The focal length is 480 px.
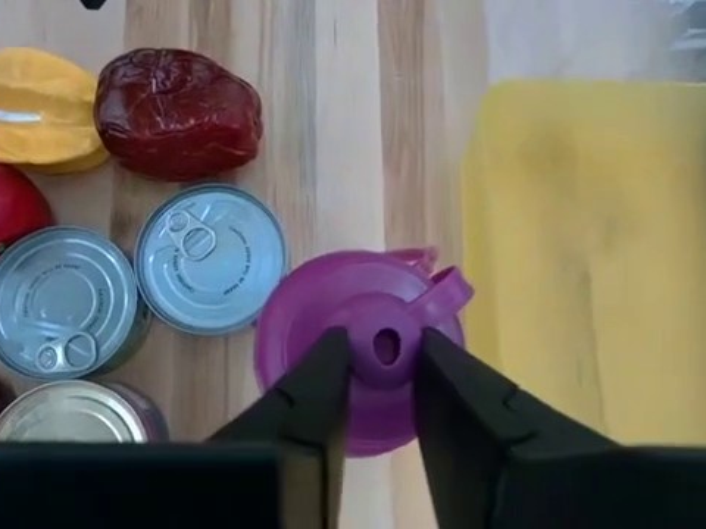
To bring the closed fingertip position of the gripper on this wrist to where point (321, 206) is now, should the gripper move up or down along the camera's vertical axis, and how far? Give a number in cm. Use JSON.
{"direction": "up", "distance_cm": 5.6}

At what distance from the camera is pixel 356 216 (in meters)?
0.310

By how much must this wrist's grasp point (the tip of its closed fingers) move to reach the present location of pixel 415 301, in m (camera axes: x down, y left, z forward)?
(-0.010, -0.008, 0.000)

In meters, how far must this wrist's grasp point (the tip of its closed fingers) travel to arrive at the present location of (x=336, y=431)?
0.039

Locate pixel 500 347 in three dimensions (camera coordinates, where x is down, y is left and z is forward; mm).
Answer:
(51, -91, 300)

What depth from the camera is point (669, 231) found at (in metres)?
0.320

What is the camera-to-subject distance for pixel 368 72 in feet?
1.078

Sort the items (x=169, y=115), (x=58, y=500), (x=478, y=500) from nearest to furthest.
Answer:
(x=58, y=500), (x=478, y=500), (x=169, y=115)

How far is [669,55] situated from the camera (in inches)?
13.56

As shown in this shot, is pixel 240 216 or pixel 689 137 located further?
pixel 689 137

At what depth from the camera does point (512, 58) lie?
0.337 metres

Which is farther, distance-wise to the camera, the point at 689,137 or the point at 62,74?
the point at 689,137

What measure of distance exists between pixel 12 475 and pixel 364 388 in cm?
7.3

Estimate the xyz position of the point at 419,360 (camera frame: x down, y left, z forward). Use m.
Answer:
(0.019, -0.013, 0.094)

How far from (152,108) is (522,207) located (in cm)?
23.2

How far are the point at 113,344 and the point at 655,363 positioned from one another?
12.68 inches

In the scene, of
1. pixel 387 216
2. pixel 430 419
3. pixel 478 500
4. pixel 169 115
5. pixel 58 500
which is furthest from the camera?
pixel 387 216

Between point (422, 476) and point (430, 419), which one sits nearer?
point (430, 419)

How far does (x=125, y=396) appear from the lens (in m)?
0.249

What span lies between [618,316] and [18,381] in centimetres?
37.0

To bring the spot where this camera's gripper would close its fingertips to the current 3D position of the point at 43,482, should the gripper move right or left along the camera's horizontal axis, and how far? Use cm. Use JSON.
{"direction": "left", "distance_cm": 2.9}

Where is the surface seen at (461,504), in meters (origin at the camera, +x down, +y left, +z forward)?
(0.037, -0.017, 0.075)

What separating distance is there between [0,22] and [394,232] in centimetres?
30.5

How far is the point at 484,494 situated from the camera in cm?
6.6

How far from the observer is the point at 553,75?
336 millimetres

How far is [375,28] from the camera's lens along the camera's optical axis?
33.5cm

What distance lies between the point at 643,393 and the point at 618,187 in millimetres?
132
